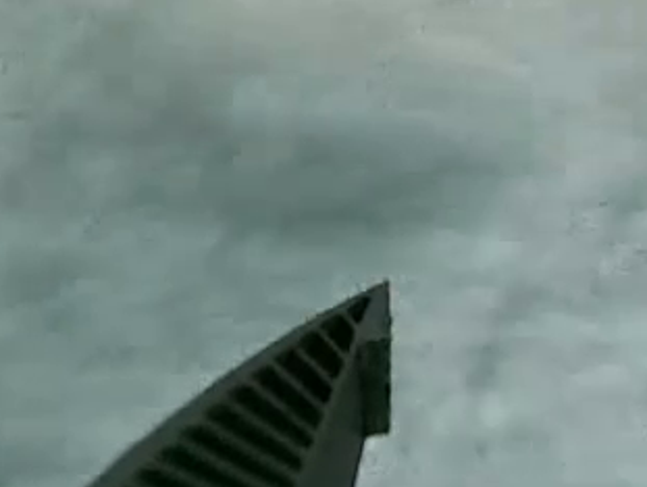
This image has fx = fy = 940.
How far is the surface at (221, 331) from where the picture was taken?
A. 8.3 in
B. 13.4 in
A
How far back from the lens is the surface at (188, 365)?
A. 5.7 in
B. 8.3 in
B
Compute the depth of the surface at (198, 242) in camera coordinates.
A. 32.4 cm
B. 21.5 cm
B
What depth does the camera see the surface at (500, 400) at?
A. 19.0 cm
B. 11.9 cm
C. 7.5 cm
A
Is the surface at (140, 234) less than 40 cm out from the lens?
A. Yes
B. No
A
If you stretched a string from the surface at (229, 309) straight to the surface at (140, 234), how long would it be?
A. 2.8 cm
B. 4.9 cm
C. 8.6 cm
A
